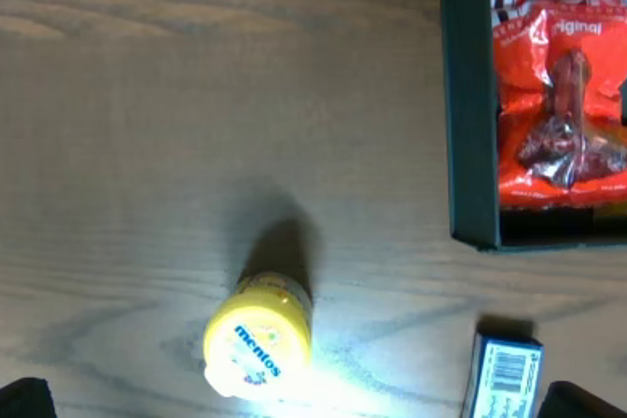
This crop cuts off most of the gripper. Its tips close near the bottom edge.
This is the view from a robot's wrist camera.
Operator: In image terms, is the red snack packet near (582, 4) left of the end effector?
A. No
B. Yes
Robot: A.
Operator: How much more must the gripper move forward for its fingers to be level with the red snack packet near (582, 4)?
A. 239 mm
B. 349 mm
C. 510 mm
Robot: A.
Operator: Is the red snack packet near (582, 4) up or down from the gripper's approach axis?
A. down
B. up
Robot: B.
